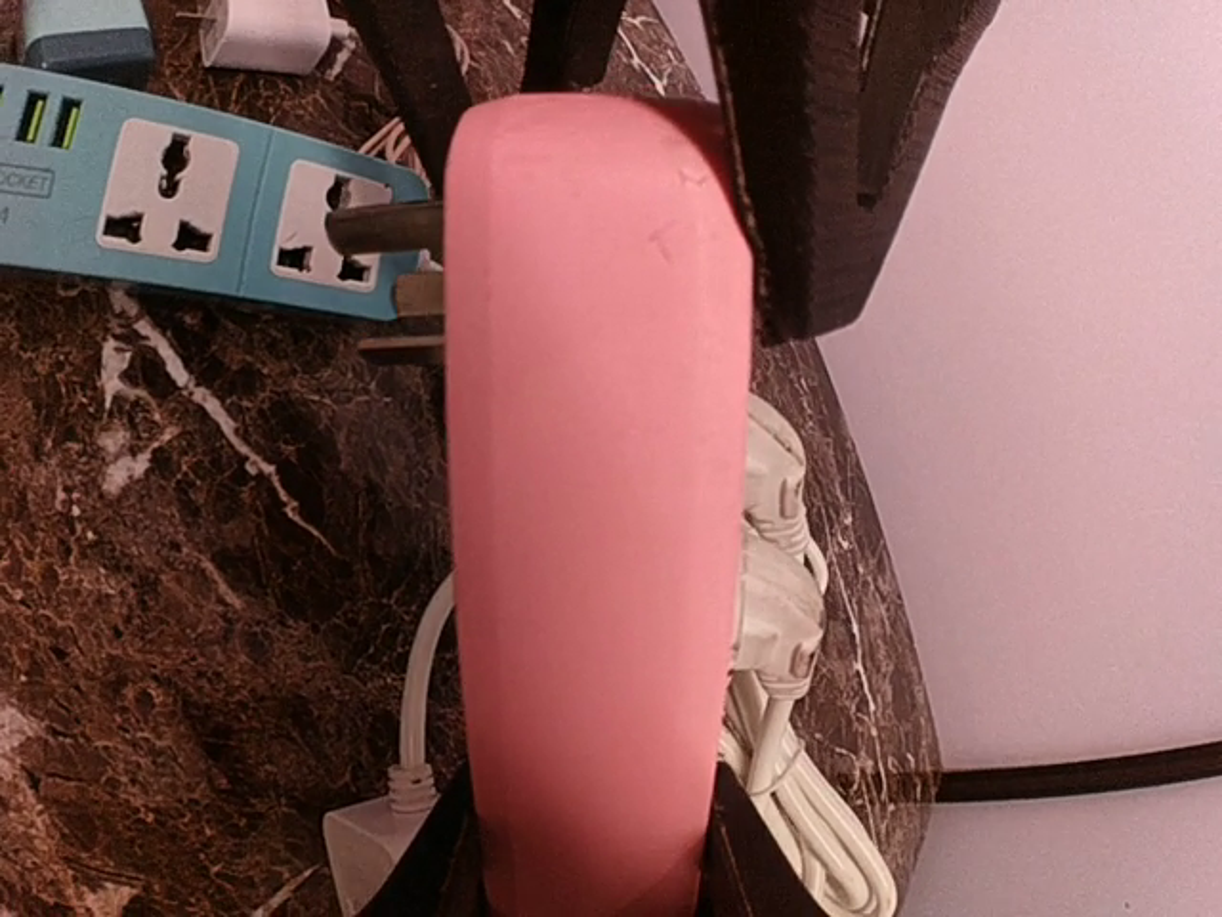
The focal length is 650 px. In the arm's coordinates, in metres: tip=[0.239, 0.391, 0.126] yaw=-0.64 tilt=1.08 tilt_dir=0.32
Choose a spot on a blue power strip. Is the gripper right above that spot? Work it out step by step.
Blue power strip: at (128, 186)
Going straight down, the gripper lands at: (308, 735)
Error right in the image ≈ -0.088 m
Error up in the image ≈ 0.122 m
Image right, in the arm's axes = (cos(yaw), sin(yaw)) = (cos(-0.64), sin(-0.64)) = (0.802, -0.597)
Image up, in the arm's axes = (-sin(yaw), cos(yaw)) = (0.597, 0.802)
Move = error right * image right + error up * image up = -0.088 * (0.802, -0.597) + 0.122 * (0.597, 0.802) = (0.002, 0.150) m
New position = tip + move = (0.239, 0.391) + (0.002, 0.150) = (0.241, 0.541) m
Length of the move = sqrt(0.002^2 + 0.150^2) = 0.150 m
Lined up (within 0.02 m)? 0.150 >= 0.02, so no
